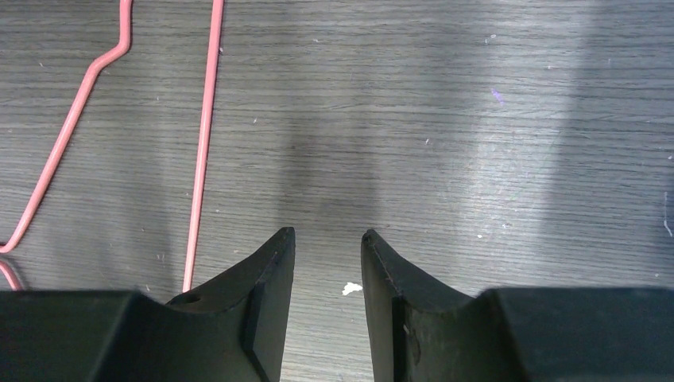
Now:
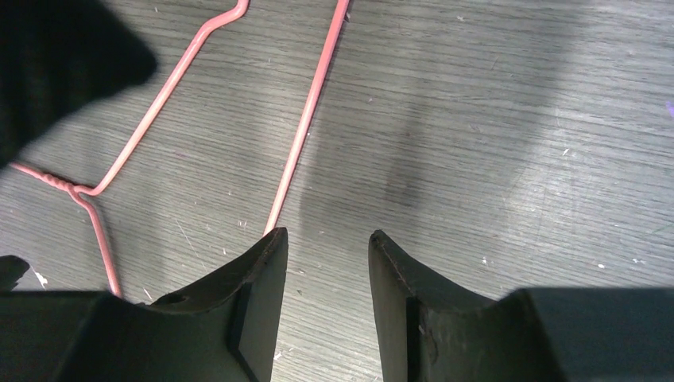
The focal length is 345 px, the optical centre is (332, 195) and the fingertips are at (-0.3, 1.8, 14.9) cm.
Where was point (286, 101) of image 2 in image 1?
[180, 133]
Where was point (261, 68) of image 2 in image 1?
[152, 107]
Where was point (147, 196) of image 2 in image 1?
[60, 247]
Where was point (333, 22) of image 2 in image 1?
[209, 56]
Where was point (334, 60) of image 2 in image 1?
[217, 91]
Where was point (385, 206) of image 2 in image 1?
[288, 216]
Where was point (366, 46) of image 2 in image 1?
[242, 74]
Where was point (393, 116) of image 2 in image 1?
[278, 133]
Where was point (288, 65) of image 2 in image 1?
[176, 100]
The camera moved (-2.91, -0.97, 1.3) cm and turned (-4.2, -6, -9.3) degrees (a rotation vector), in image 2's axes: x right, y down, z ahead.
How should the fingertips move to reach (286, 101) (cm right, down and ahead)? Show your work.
Match in image 1: (180, 133)
Lens distortion: small
Corrected for the turn = (180, 133) rotated by (4.2, 6, 9.3) degrees = (233, 89)
Shift in x = 233 - 286 = -53 px
Pixels from centre = 233 - 332 = -99 px
Depth = (focal length · move right - pixels from centre · move ahead) / shift = (345 · (-2.91) - (-99) · 1.3) / (-53) = (-1003.95 - (-128.7)) / (-53) = -875.25 / (-53) = 16.5 cm
Right of the camera = (x - centre x) · depth / focal length = (286 - 332) · 16.5 / 345 = -2.2 cm
Down from the camera = (y - centre y) · depth / focal length = (101 - 195) · 16.5 / 345 = -4.5 cm
From the fingertips = (right, down, depth) - fingertips = (-2.2, -4.5, 16.5) - (-0.3, 1.8, 14.9) = (-1.9, -6.3, 1.6) cm
Between the fingers? no
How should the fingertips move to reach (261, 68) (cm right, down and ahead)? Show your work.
Match in image 1: (152, 107)
Lens distortion: small
Corrected for the turn = (152, 107) rotated by (4.2, 6, 9.3) degrees = (210, 60)
Shift in x = 210 - 261 = -51 px
Pixels from centre = 210 - 332 = -122 px
Depth = (focal length · move right - pixels from centre · move ahead) / shift = (345 · (-2.91) - (-122) · 1.3) / (-51) = (-1003.95 - (-158.6)) / (-51) = -845.35 / (-51) = 16.6 cm
Right of the camera = (x - centre x) · depth / focal length = (261 - 332) · 16.6 / 345 = -3.4 cm
Down from the camera = (y - centre y) · depth / focal length = (68 - 195) · 16.6 / 345 = -6.1 cm
From the fingertips = (right, down, depth) - fingertips = (-3.4, -6.1, 16.6) - (-0.3, 1.8, 14.9) = (-3.1, -7.9, 1.7) cm
Between the fingers? no
